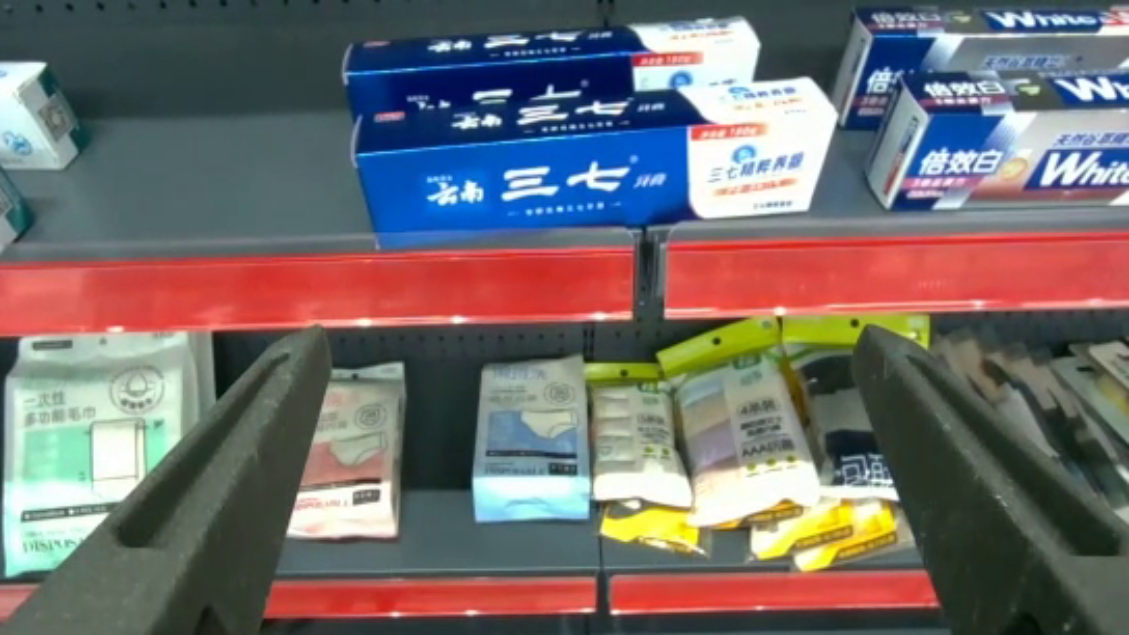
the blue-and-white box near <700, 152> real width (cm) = 5.6
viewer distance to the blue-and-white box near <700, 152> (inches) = 11.9
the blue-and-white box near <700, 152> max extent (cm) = 21.0
